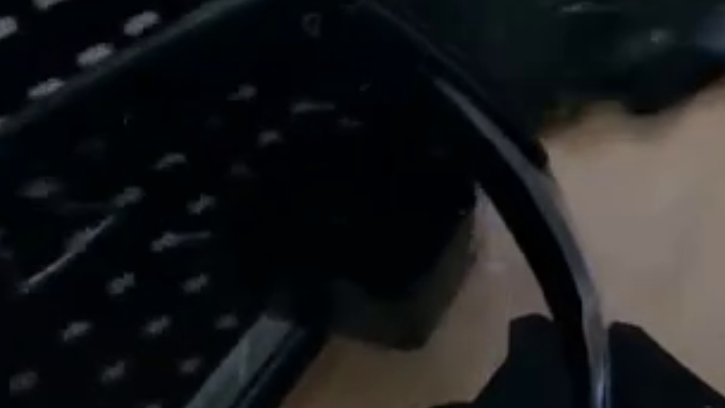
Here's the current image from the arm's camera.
- Estimate the camera's range to the spot at pixel 714,313.
- Around 0.392 meters.
- How far back from the lens is the spot at pixel 475,204?
- Around 0.394 meters.
- Estimate the true distance between the spot at pixel 175,382 and the spot at pixel 714,313.
- Around 0.302 meters.
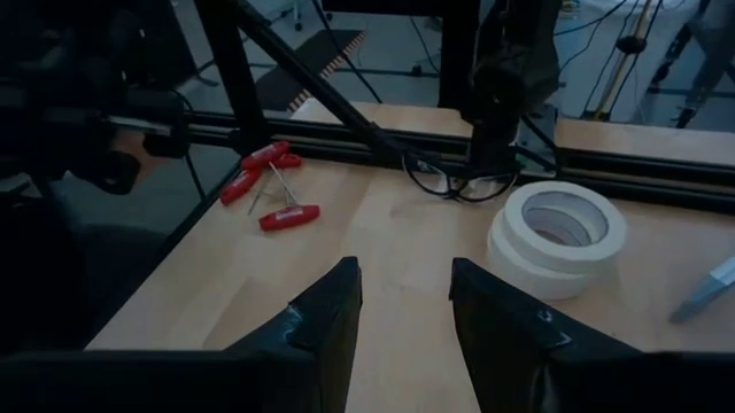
- Estimate the camera's range to the spot at pixel 528,132.
- Around 0.512 meters.
- How far back from the lens is the spot at pixel 363,329?
- Around 0.363 meters.
- Estimate the true distance between the spot at pixel 617,186 and the spot at pixel 528,132.
- Around 0.129 meters.
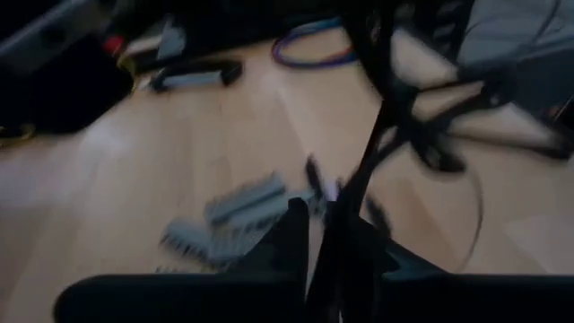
- Estimate the camera's range to the spot at pixel 97,196.
- Around 0.343 meters.
- How far back from the lens is the spot at pixel 407,186?
- Around 0.284 meters.
- Estimate the true distance between the spot at pixel 407,186 and the spot at pixel 97,196.
- Around 0.350 meters.
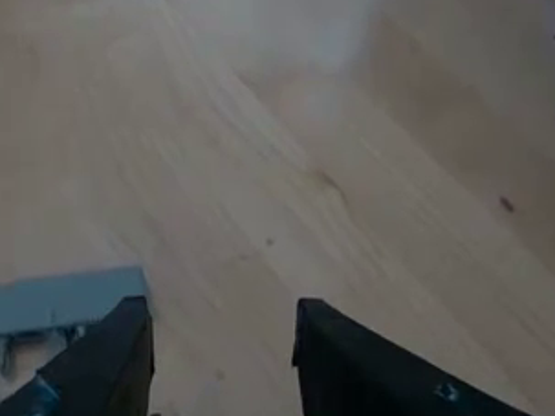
- Estimate the camera's range to the spot at pixel 517,180.
- Around 0.250 meters.
- How far back from the lens is the spot at pixel 427,77?
- Around 0.275 meters.
- Estimate the true distance between the spot at pixel 90,264 and the spot at pixel 543,200.
- Around 0.172 meters.
